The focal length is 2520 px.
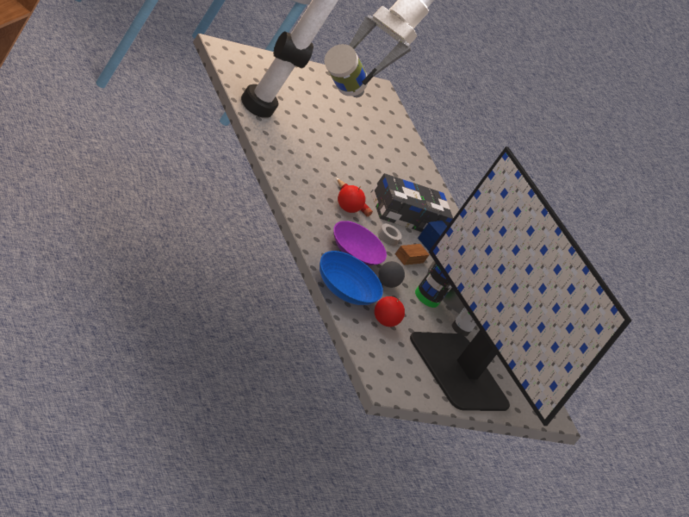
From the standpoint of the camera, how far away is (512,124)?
25.357ft

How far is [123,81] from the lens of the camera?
6.705 metres

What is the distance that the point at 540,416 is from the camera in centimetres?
512.6

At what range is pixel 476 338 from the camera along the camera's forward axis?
5.285 metres

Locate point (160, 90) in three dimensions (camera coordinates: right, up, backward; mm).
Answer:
(-494, 453, -6773)

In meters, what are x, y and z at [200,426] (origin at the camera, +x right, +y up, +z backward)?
(-0.329, -0.384, -5.754)

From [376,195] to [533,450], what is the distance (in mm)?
1076

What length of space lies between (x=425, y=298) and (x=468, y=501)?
2.753 feet

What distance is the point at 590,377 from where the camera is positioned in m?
6.841

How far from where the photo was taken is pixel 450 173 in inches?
286.69

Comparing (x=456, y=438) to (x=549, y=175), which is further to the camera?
(x=549, y=175)

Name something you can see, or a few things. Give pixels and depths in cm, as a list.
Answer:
- box [409, 203]: 560.7 cm
- monitor [518, 299]: 518.6 cm

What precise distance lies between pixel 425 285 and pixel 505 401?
1.047 feet

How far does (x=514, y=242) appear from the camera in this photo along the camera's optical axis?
17.070 feet

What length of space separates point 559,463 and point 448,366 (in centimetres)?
123.5

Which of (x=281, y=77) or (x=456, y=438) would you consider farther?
(x=456, y=438)

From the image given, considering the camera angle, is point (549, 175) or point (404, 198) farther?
point (549, 175)

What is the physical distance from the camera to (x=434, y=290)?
17.791 ft
